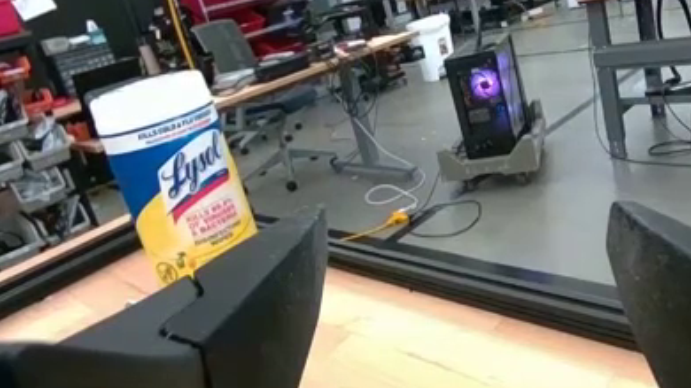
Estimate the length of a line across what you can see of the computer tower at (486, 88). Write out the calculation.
Actual size: about 47.8 cm
Edges: (478, 51), (502, 155)
Size in the image = sqrt((502 - 478)^2 + (155 - 51)^2) = 107 px
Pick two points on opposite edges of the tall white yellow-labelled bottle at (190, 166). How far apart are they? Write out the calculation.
Actual size: about 9.8 cm
Edges: (122, 193), (228, 152)
Size in the image = sqrt((228 - 122)^2 + (193 - 152)^2) = 114 px
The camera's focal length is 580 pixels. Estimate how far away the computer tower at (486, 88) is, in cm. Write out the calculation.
Distance from the camera = focal length * actual size / size in the image = 580 * 47.8 / 107 = 259.1 cm
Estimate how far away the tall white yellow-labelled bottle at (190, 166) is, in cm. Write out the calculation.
Distance from the camera = focal length * actual size / size in the image = 580 * 9.8 / 114 = 49.9 cm
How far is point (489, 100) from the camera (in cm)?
253.3
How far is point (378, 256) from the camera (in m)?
0.532
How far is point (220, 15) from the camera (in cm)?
467.3
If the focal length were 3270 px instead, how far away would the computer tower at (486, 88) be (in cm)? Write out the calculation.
Distance from the camera = focal length * actual size / size in the image = 3270 * 47.8 / 107 = 1460.8 cm
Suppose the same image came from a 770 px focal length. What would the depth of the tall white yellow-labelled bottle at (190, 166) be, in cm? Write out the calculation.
Distance from the camera = focal length * actual size / size in the image = 770 * 9.8 / 114 = 66.2 cm
